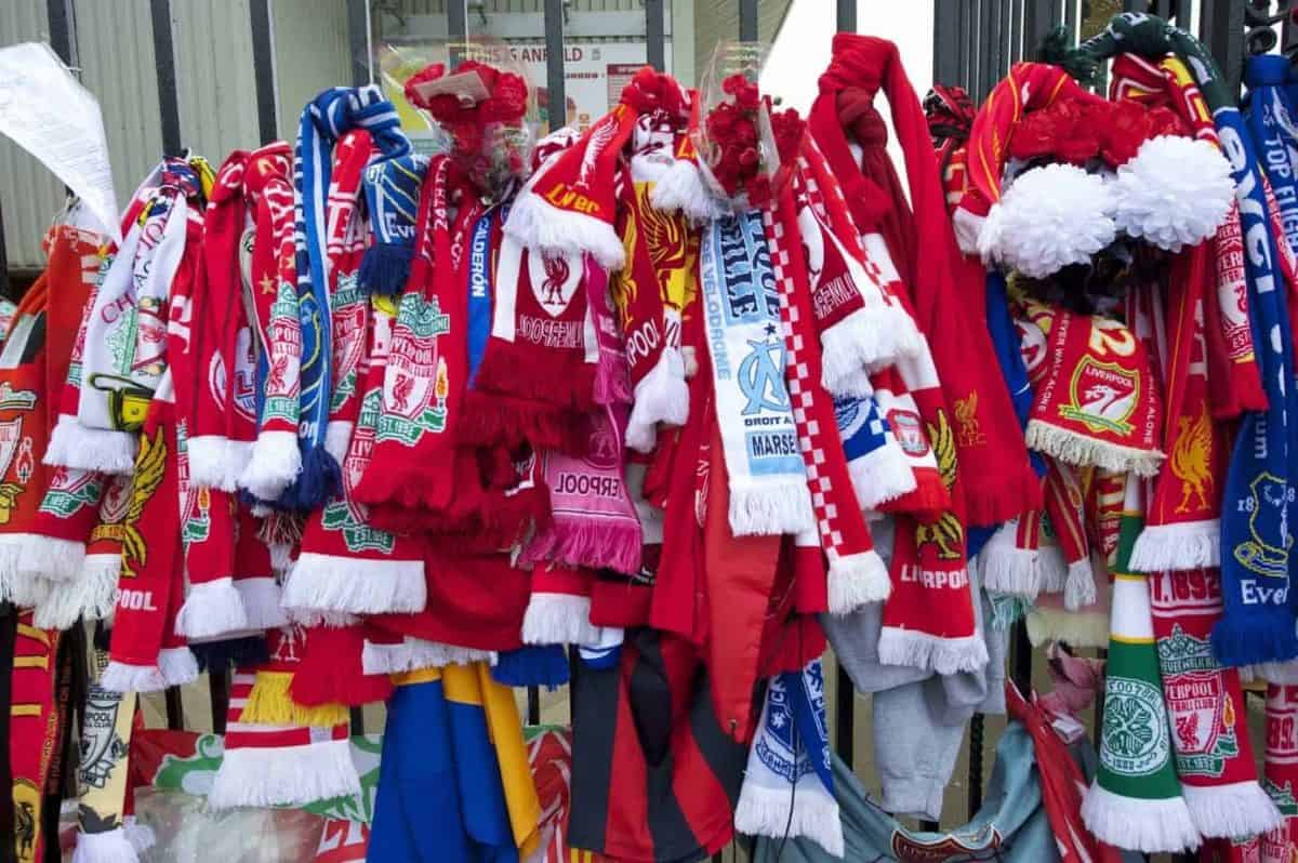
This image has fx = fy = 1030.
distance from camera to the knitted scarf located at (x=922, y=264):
4.5 feet
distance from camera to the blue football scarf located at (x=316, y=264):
4.4 feet
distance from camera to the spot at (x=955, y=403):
4.4 feet
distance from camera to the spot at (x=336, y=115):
4.4 feet
